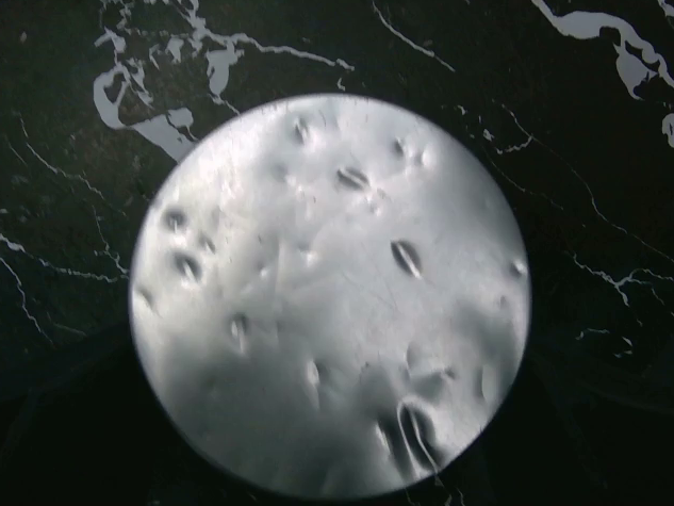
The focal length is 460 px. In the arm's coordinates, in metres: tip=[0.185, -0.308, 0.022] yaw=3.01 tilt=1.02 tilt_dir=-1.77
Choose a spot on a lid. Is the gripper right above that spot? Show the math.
Lid: at (330, 293)
Spot straight below the gripper: (318, 309)
Gap right in the image: about -0.003 m
Gap up in the image: about 0.003 m
Image right, in the arm's axes = (cos(yaw), sin(yaw)) = (cos(3.01), sin(3.01)) = (-0.991, 0.131)
Image up, in the arm's axes = (-sin(yaw), cos(yaw)) = (-0.131, -0.991)
Move = gap right * image right + gap up * image up = -0.003 * (-0.991, 0.131) + 0.003 * (-0.131, -0.991) = (0.003, -0.003) m
New position = tip + move = (0.185, -0.308) + (0.003, -0.003) = (0.188, -0.311) m
Length of the move = sqrt(0.003^2 + (-0.003)^2) = 0.004 m
Lined up (within 0.02 m)? 0.004 < 0.02, so yes
